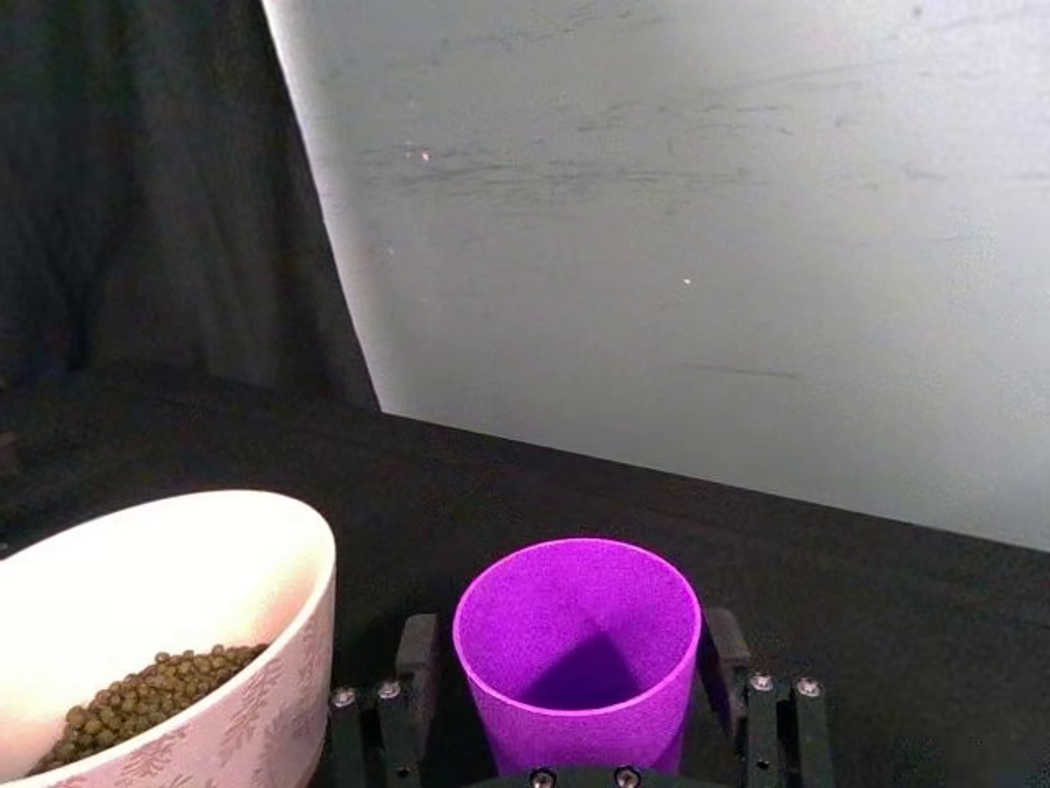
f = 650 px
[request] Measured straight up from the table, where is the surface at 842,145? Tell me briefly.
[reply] Its height is 12.7 centimetres.
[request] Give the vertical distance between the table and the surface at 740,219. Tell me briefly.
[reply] Its height is 6.8 centimetres.
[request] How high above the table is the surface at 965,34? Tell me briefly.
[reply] It's 19.6 centimetres up.
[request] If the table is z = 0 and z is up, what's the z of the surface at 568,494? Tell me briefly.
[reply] It's 0.0 centimetres up.
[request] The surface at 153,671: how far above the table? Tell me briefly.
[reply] It's 3.6 centimetres up.
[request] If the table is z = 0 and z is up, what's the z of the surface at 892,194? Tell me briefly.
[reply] It's 8.7 centimetres up.
